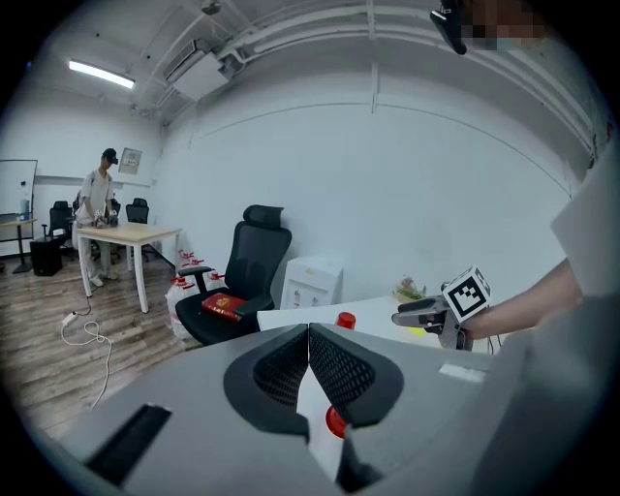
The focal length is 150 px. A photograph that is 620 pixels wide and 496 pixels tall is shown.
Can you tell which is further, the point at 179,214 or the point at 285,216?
the point at 179,214

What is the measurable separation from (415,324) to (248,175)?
1574mm

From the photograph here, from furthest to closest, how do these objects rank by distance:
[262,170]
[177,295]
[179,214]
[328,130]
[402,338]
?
[179,214], [262,170], [328,130], [177,295], [402,338]

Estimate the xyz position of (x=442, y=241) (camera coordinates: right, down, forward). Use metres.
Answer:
(0.889, -0.053, 0.784)

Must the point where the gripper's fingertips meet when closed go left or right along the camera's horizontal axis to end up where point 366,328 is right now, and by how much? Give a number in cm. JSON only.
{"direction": "right", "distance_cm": 18.9}

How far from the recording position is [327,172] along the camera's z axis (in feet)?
3.340

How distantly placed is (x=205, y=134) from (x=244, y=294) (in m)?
2.312

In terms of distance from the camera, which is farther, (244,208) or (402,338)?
(244,208)

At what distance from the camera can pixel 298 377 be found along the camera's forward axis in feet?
0.278

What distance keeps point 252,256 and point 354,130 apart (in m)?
1.241

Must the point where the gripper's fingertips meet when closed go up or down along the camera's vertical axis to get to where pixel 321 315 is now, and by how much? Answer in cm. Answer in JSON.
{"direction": "down", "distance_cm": 18.3}

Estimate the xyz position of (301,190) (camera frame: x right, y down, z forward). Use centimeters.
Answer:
(-6.2, -46.6, 110.1)

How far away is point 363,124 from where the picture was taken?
0.885 m

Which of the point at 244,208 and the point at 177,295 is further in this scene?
the point at 244,208

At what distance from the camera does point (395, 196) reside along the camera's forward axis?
0.872m

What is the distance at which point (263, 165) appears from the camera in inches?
47.63

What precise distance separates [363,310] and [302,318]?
0.924 feet

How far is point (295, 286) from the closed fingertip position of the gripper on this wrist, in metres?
0.752

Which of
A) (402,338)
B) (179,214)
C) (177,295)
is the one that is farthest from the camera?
(179,214)

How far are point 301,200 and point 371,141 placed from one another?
691 mm

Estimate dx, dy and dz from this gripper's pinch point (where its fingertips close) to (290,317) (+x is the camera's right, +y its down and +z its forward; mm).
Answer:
(-72, 170, 346)

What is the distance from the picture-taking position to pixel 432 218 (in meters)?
0.797

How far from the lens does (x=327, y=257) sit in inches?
42.07

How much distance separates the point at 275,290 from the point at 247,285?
25.9 centimetres

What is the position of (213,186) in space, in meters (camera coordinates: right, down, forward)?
(-1.133, -0.747, 1.471)

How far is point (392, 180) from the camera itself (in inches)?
34.18

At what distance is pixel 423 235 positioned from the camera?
2.720 ft
